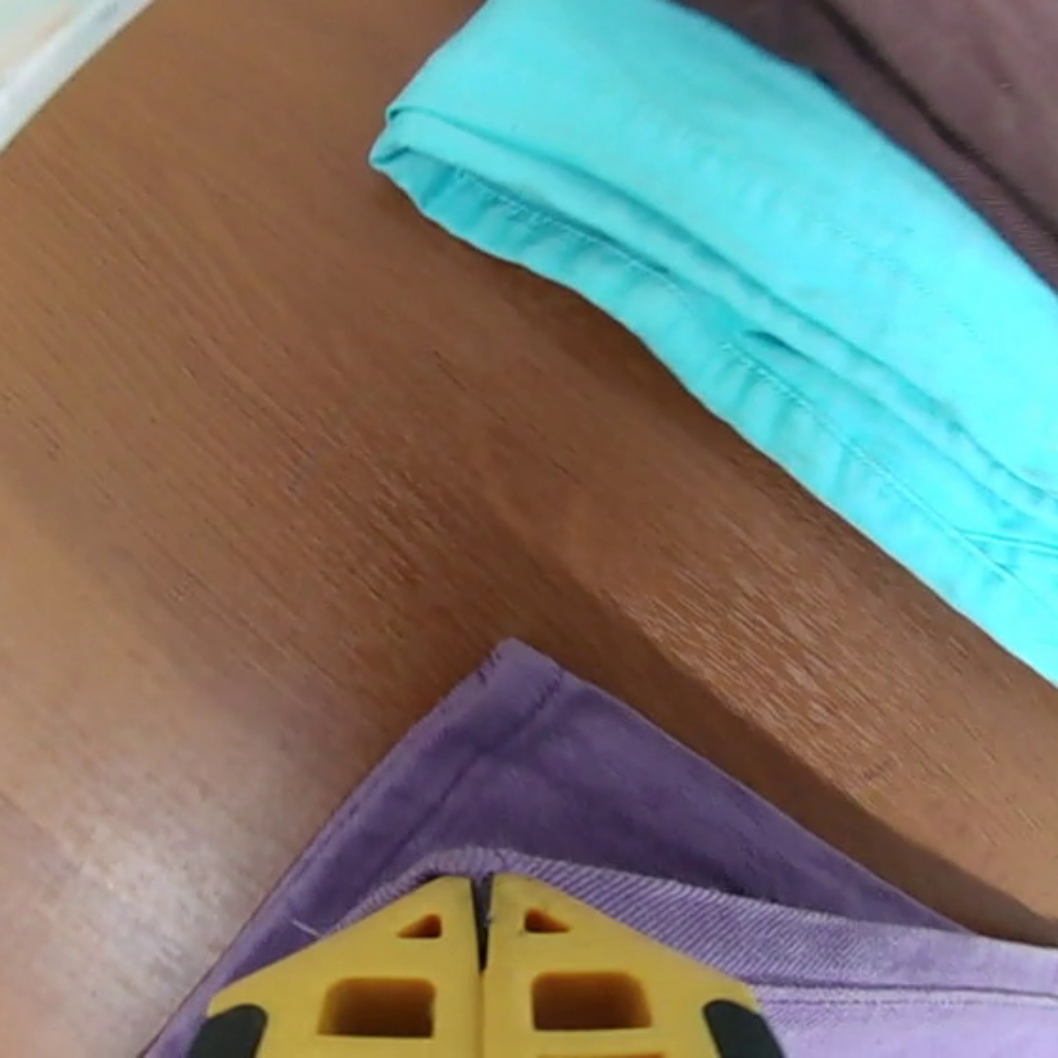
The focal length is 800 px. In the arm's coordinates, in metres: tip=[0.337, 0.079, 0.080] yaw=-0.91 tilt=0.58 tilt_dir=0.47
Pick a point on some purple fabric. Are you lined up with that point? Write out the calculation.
Purple fabric: at (531, 773)
Where the gripper would land: (462, 772)
Error right in the picture: about 0.014 m
Error up in the picture: about 0.000 m
Picture right, in the arm's axes = (cos(yaw), sin(yaw)) = (cos(-0.91), sin(-0.91)) = (0.614, -0.790)
Picture up, in the arm's axes = (-sin(yaw), cos(yaw)) = (0.790, 0.614)
Move = error right * picture right + error up * picture up = 0.014 * (0.614, -0.790) + 0.000 * (0.790, 0.614) = (0.009, -0.011) m
Goal = tip + move = (0.337, 0.079) + (0.009, -0.011) = (0.346, 0.068) m
Distance to move = sqrt(0.009^2 + (-0.011)^2) = 0.014 m
Lined up (within 0.02 m)? 0.014 < 0.02, so yes
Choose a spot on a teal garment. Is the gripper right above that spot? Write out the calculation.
Teal garment: at (594, 135)
Where the gripper would land: (462, 772)
Error right in the picture: about 0.022 m
Error up in the picture: about 0.130 m
Picture right, in the arm's axes = (cos(yaw), sin(yaw)) = (cos(-0.91), sin(-0.91)) = (0.614, -0.790)
Picture up, in the arm's axes = (-sin(yaw), cos(yaw)) = (0.790, 0.614)
Move = error right * picture right + error up * picture up = 0.022 * (0.614, -0.790) + 0.130 * (0.790, 0.614) = (0.116, 0.062) m
Goal = tip + move = (0.337, 0.079) + (0.116, 0.062) = (0.453, 0.141) m
Distance to move = sqrt(0.116^2 + 0.062^2) = 0.132 m
Lined up (within 0.02 m)? 0.132 >= 0.02, so no
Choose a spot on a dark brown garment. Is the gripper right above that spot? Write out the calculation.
Dark brown garment: at (998, 38)
Where the gripper would land: (462, 772)
Error right in the picture: about 0.129 m
Error up in the picture: about 0.174 m
Picture right, in the arm's axes = (cos(yaw), sin(yaw)) = (cos(-0.91), sin(-0.91)) = (0.614, -0.790)
Picture up, in the arm's axes = (-sin(yaw), cos(yaw)) = (0.790, 0.614)
Move = error right * picture right + error up * picture up = 0.129 * (0.614, -0.790) + 0.174 * (0.790, 0.614) = (0.217, 0.005) m
Goal = tip + move = (0.337, 0.079) + (0.217, 0.005) = (0.554, 0.084) m
Distance to move = sqrt(0.217^2 + 0.005^2) = 0.217 m
Lined up (within 0.02 m)? 0.217 >= 0.02, so no
